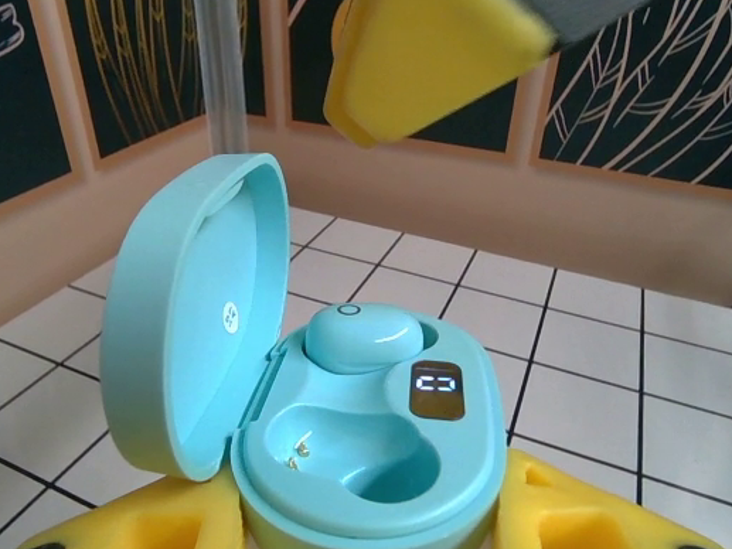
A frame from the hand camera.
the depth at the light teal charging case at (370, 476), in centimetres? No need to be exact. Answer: approximately 8 centimetres
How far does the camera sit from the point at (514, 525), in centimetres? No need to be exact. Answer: approximately 7 centimetres
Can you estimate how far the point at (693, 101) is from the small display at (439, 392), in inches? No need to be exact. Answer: approximately 26 inches
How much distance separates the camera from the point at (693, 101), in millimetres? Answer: approximately 617 millimetres
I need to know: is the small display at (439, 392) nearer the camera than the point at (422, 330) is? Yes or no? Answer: yes
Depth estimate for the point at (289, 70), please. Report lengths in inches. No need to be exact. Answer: approximately 31 inches
